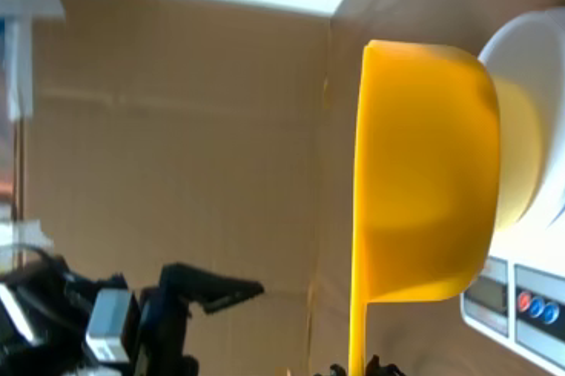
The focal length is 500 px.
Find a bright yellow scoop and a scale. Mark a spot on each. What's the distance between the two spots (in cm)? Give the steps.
Bright yellow scoop: at (429, 275), depth ≈ 10.2 cm
Scale: at (538, 301), depth ≈ 31.0 cm
Difference in the image plane ≈ 10.9 cm
Depth difference = 31.0 − 10.2 = 20.8 cm
Straight-line distance = √(difference in the image plane² + depth difference²) = √(10.9² + 20.8²) = 23.5 cm
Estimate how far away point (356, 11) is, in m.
0.863
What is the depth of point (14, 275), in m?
0.412
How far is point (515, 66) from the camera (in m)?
0.311
